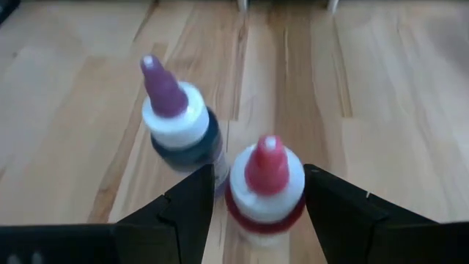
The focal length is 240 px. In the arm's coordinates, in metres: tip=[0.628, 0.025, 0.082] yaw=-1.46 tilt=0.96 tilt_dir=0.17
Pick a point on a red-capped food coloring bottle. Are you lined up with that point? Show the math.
Red-capped food coloring bottle: at (265, 183)
Spot straight below the gripper: (260, 215)
Error right in the image ≈ 0.002 m
Error up in the image ≈ -0.013 m, ignoring height (the point only appears above the landing spot because of the viewpoint)
Image right, in the arm's axes = (cos(yaw), sin(yaw)) = (cos(-1.46), sin(-1.46)) = (0.111, -0.994)
Image up, in the arm's axes = (-sin(yaw), cos(yaw)) = (0.994, 0.111)
Move = error right × image right + error up × image up = 0.002 × (0.111, -0.994) + (-0.013) × (0.994, 0.111) = (-0.013, -0.003) m
Target = tip + move = (0.628, 0.025) + (-0.013, -0.003) = (0.615, 0.022) m
Distance to move = √((-0.013)² + (-0.003)²) = 0.013 m
Lined up (within 0.02 m)? 0.013 < 0.02, so yes
